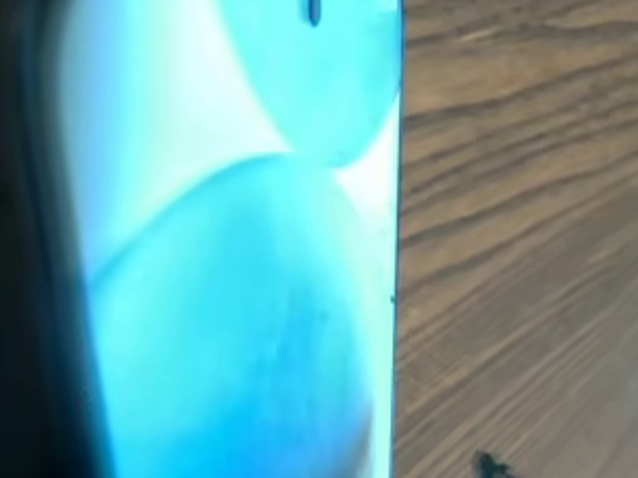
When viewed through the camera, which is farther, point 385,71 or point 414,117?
point 414,117

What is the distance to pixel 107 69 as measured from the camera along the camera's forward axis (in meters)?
0.055

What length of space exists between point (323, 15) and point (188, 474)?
0.051 metres

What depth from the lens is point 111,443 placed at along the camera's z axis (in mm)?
61

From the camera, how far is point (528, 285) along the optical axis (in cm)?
16.2

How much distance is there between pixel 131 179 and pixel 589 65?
5.18 inches

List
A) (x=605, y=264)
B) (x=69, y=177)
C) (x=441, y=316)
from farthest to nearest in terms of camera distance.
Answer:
1. (x=605, y=264)
2. (x=441, y=316)
3. (x=69, y=177)

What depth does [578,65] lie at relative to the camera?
0.153 meters

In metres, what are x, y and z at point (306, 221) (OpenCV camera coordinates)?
(-0.001, -0.002, 0.079)

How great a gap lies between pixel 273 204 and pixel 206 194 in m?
0.010

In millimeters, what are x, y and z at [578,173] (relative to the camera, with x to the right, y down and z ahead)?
(65, -16, 166)

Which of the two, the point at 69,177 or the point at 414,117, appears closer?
the point at 69,177

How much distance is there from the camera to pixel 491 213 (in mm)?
140

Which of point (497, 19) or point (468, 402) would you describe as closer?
point (497, 19)

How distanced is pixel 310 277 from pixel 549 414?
0.454ft

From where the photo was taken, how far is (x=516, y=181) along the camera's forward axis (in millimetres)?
145

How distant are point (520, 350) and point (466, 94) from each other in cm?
7.3

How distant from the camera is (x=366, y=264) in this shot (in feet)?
0.297

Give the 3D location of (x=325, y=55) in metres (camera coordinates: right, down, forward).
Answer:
(0.001, -0.020, 0.076)

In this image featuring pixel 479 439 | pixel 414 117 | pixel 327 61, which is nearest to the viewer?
pixel 327 61

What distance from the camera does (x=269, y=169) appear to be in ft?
0.234

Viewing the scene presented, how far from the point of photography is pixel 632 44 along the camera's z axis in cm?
17.2
